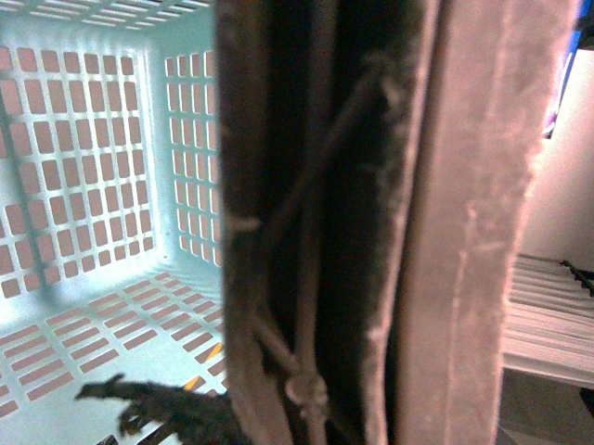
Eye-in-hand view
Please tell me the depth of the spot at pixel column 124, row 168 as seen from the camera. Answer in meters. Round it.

Roughly 0.31 meters from the viewpoint.

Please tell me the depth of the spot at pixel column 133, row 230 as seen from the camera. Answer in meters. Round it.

Roughly 0.33 meters from the viewpoint.

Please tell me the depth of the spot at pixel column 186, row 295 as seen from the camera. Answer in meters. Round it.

Roughly 0.32 meters from the viewpoint.

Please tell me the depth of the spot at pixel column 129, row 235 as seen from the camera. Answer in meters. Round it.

Roughly 0.33 meters from the viewpoint.

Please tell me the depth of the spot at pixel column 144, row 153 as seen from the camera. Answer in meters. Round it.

Roughly 0.32 meters from the viewpoint.

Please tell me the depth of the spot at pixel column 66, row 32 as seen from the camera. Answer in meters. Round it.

Roughly 0.25 meters from the viewpoint.

